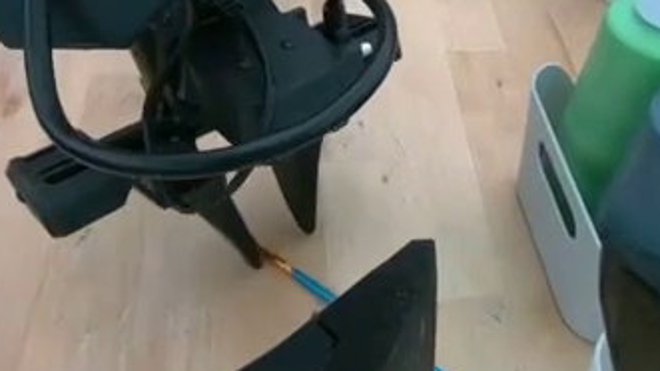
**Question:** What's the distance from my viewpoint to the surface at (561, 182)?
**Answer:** 11.8 in.

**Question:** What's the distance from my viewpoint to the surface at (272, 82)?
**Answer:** 9.8 in.

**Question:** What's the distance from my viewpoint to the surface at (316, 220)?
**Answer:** 14.6 in.

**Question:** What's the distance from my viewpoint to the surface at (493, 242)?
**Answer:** 14.1 in.

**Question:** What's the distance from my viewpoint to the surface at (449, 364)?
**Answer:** 12.5 in.

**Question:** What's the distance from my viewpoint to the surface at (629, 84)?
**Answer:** 10.4 in.

